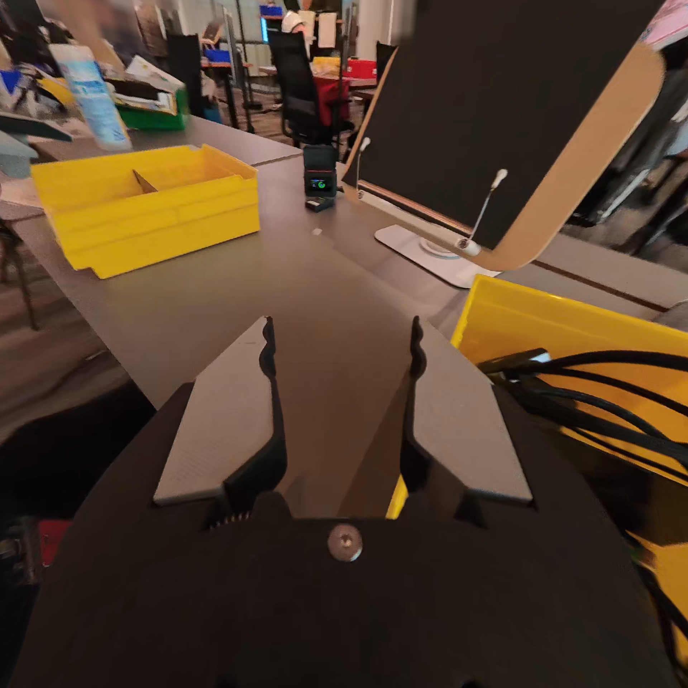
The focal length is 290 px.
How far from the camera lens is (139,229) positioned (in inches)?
16.21

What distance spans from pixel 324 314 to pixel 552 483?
0.35 metres

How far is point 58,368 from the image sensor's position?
1220mm

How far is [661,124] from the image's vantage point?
1195mm

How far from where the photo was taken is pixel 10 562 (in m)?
0.25

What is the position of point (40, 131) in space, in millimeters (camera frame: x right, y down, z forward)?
(-313, -219, 298)

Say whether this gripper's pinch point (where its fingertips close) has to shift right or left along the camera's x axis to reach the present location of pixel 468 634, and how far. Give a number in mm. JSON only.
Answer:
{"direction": "right", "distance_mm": 18}

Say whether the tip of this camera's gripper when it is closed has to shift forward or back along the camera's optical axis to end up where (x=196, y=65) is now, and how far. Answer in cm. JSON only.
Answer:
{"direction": "forward", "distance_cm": 162.9}

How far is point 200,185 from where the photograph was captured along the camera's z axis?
426 millimetres

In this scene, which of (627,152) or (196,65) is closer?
(627,152)

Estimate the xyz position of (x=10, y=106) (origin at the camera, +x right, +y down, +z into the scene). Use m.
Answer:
(-1.263, -0.900, 1.095)

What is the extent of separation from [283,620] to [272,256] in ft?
1.64

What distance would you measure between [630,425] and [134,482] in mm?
398

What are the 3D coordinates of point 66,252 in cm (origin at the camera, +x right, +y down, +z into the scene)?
(-35.9, -11.8, 37.3)

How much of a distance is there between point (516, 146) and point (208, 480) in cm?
44.5

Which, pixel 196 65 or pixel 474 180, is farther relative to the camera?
pixel 196 65

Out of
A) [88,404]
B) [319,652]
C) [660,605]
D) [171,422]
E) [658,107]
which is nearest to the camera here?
[319,652]

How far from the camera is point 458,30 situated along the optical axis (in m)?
0.38

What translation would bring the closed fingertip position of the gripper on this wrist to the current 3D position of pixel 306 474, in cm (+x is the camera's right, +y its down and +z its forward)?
(-3.2, 12.7, 9.8)

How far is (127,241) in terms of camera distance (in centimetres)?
41.2

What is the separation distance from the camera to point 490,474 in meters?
0.07

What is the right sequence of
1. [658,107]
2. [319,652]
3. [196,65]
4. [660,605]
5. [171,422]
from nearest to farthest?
[319,652] → [171,422] → [660,605] → [658,107] → [196,65]

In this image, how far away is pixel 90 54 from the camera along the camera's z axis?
0.72 metres

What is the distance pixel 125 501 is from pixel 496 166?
447 mm

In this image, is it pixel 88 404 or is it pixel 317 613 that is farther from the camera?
pixel 88 404

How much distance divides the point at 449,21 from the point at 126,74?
1181mm

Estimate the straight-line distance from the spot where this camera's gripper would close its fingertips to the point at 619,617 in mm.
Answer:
129
